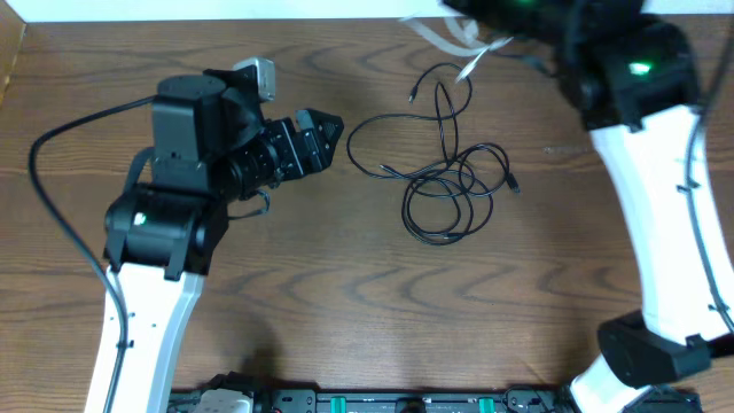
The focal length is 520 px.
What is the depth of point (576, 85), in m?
0.40
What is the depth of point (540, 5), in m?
0.44
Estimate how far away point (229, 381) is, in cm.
71.0
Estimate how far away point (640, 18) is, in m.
0.41
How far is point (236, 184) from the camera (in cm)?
50.8
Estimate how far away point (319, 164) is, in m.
0.55
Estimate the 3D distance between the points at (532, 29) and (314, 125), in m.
0.23
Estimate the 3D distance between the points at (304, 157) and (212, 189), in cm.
12.6
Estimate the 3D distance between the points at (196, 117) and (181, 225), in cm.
9.1
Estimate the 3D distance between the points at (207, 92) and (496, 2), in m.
0.27
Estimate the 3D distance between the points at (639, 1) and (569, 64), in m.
0.07
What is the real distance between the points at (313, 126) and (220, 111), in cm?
11.3
